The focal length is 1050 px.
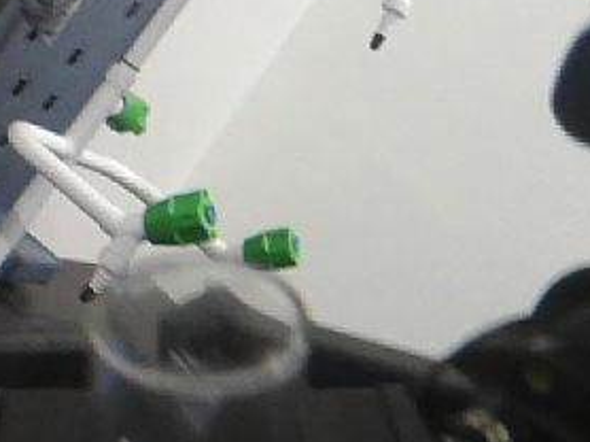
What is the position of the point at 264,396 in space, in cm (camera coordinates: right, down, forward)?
(-0.3, 1.5, 9.2)

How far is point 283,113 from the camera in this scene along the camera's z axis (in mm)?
1615

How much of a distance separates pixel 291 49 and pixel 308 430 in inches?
60.83

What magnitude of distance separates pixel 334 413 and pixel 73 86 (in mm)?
1078

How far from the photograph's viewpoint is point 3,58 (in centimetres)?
100.0

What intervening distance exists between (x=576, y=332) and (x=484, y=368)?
0.70 inches

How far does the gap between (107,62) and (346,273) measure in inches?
21.97

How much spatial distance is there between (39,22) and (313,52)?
733mm

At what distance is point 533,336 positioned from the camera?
7.71 inches

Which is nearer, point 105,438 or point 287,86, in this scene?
point 105,438

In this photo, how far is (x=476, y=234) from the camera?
153.0cm

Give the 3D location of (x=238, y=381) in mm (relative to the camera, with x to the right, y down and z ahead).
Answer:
(-5, 14, 92)

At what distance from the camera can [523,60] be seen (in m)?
1.530

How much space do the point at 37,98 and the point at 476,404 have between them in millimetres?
956

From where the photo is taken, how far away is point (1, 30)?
0.970 meters

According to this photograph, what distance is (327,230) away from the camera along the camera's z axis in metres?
1.583

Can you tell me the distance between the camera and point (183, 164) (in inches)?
62.86

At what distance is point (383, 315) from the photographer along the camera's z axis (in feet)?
5.100

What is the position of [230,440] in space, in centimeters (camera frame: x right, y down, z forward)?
(-0.6, 1.9, 9.1)
